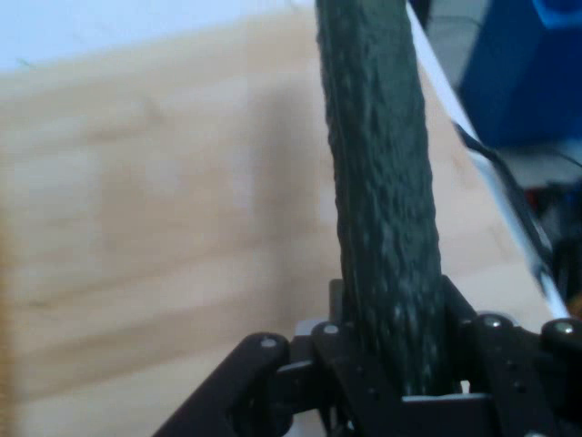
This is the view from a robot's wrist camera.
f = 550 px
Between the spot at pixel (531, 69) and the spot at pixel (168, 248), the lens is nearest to the spot at pixel (168, 248).
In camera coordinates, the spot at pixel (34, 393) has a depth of 279 mm.
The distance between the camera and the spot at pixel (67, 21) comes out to 383 mm.
